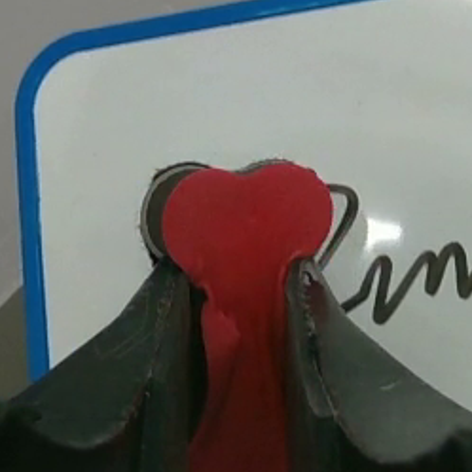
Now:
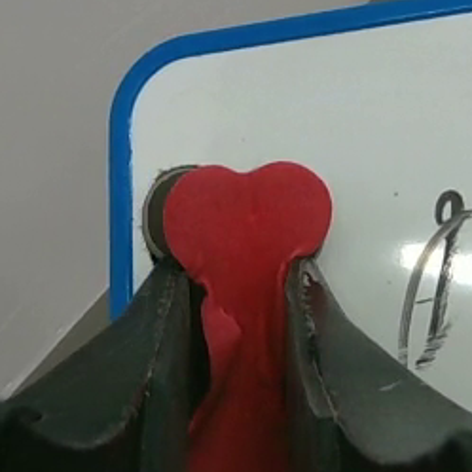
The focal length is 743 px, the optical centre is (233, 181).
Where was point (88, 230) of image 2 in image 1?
hidden
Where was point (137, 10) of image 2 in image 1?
out of view
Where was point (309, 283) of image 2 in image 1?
on the gripper
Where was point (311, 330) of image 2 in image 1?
on the gripper
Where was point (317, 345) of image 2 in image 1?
on the gripper
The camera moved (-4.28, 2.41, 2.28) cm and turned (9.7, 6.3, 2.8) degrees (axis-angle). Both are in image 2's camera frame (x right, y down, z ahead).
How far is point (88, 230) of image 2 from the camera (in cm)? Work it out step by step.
Match in image 1: hidden, so can't triangulate
Depth: about 34.5 cm
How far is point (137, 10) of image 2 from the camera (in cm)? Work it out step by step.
Match in image 1: out of view, so can't triangulate
Depth: about 35.2 cm
